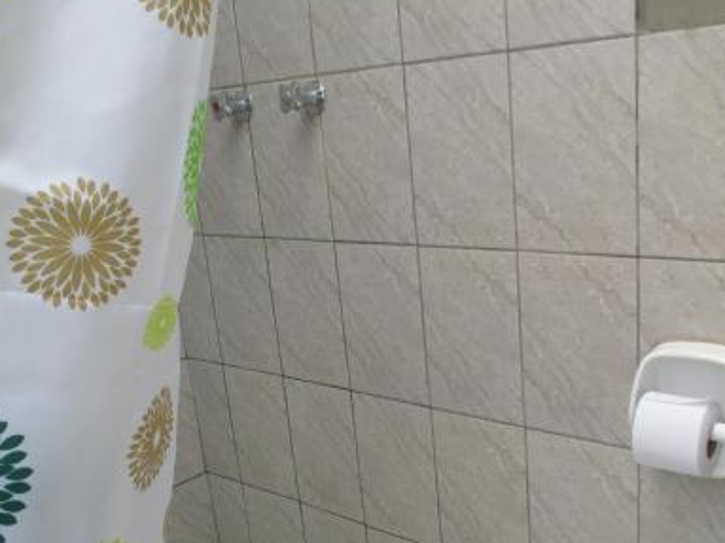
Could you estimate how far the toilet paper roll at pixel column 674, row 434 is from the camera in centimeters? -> 145 cm
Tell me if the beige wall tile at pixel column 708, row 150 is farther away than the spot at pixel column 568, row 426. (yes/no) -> No
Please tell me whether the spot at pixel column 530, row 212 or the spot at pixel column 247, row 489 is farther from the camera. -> The spot at pixel column 247, row 489
